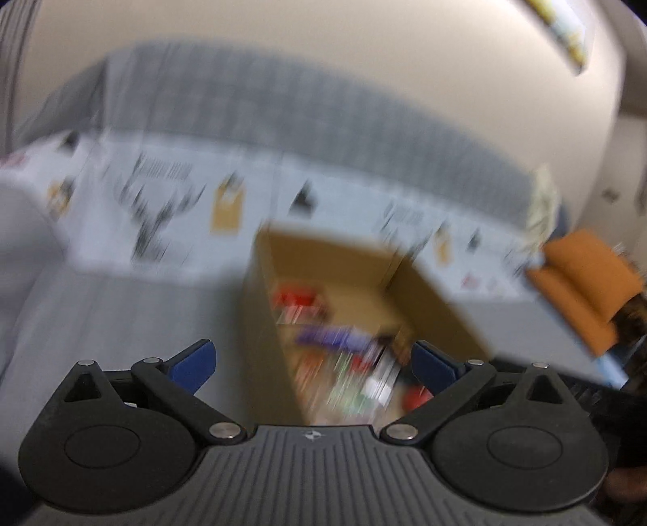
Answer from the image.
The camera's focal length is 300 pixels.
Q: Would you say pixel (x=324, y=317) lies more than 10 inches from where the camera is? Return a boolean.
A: True
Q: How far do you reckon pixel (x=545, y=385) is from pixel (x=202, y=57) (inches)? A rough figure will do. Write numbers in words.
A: Thirty inches.
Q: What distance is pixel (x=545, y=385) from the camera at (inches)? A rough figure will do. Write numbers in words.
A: Three inches.
